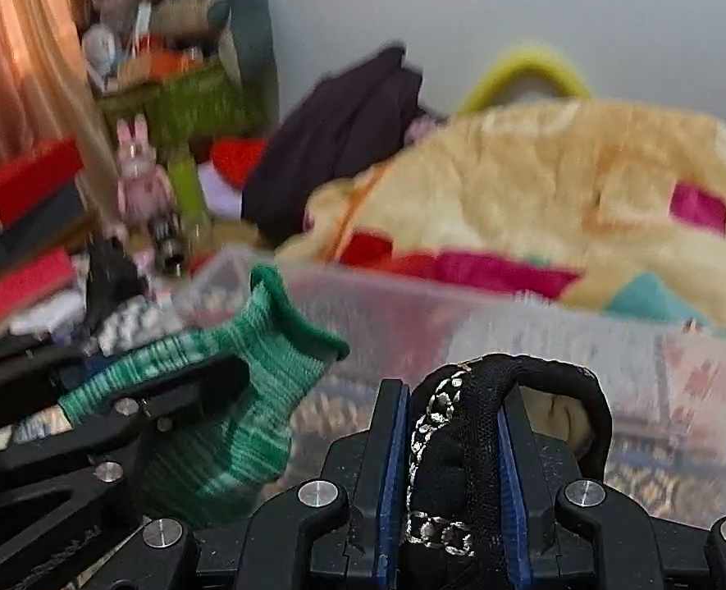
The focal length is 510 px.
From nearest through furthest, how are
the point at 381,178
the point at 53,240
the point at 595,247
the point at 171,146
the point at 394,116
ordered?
the point at 595,247 < the point at 381,178 < the point at 394,116 < the point at 53,240 < the point at 171,146

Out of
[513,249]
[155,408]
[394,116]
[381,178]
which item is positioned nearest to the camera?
[155,408]

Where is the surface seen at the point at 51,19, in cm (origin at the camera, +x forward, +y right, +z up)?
(136.0, -116.1, 94.0)

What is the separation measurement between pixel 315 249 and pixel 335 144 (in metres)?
0.262

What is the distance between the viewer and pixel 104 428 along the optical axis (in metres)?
0.114

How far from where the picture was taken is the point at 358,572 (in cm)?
6.7

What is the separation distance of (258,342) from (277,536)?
0.385 ft

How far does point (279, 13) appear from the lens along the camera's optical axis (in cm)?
158.1

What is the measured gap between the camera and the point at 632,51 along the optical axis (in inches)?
45.74

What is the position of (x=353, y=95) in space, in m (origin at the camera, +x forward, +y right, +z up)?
(0.881, -0.026, 0.362)

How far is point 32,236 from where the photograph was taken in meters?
0.976

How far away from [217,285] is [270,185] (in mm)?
635

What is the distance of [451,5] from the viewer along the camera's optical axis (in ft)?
4.356

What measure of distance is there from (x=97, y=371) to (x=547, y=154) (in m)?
0.673

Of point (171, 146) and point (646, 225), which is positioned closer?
point (646, 225)

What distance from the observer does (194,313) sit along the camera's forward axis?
25.3cm

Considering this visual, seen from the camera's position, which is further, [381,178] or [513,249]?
[381,178]

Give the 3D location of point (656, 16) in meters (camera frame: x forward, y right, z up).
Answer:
(1.066, 0.779, 0.770)

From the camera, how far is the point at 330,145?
0.829 meters

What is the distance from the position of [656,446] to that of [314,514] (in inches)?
7.83

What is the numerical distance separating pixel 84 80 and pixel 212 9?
0.535 m

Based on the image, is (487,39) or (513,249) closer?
(513,249)

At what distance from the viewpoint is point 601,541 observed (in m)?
0.062
